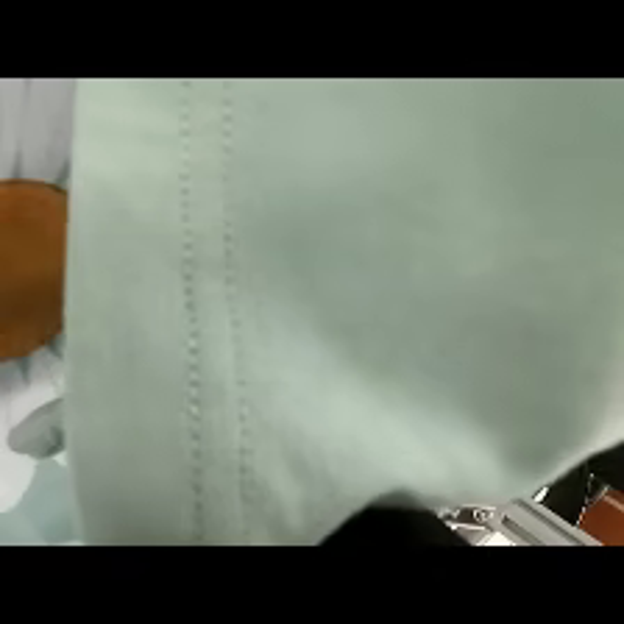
Q1. Report the point-to-point distance between the spot at pixel column 57, row 377 and the spot at pixel column 48, row 229. Use mm.
A1. 38 mm

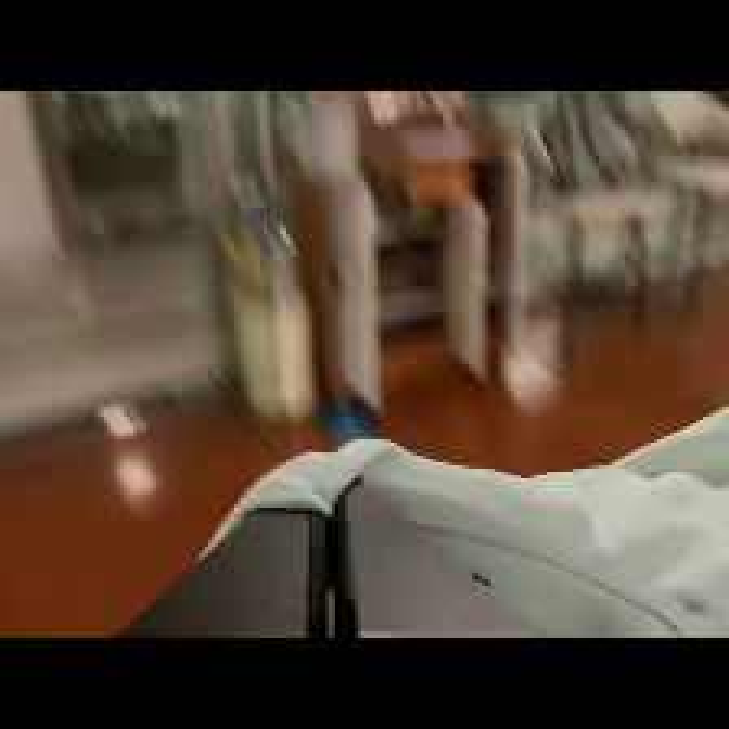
Q2. Report the point-to-point distance between the spot at pixel column 590, row 457 and the spot at pixel column 437, row 346. Use mm.
A2. 819 mm

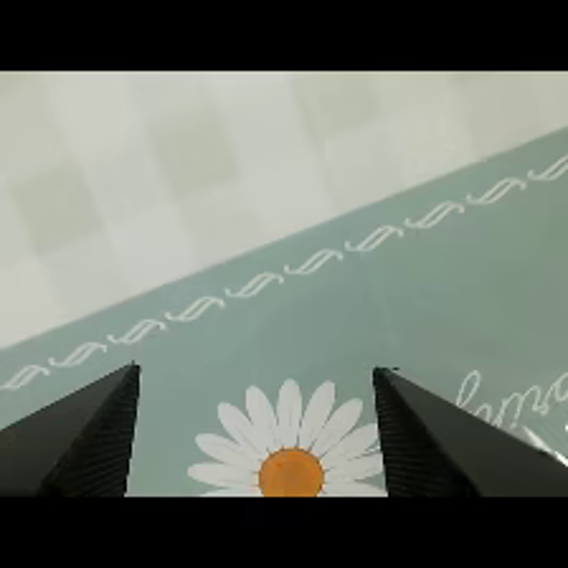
Q3. Report the point-to-point distance between the spot at pixel column 442, row 376 and the spot at pixel column 143, row 429. Use mm.
A3. 178 mm

